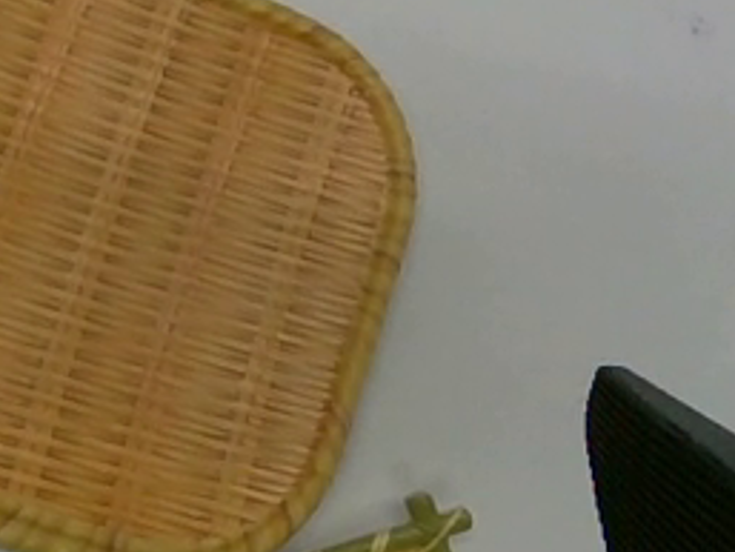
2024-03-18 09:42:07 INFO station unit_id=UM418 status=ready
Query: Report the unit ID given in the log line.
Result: The unit ID is UM418.
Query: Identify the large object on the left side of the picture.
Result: It is a woven tray or flat basket with rounded corners.
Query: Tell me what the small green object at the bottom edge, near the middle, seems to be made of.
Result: Bamboo or wooden sticks
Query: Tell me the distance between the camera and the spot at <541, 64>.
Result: 44.6cm
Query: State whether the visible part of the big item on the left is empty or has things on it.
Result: The visible part of it is empty.
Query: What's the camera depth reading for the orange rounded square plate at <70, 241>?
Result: 36.4cm
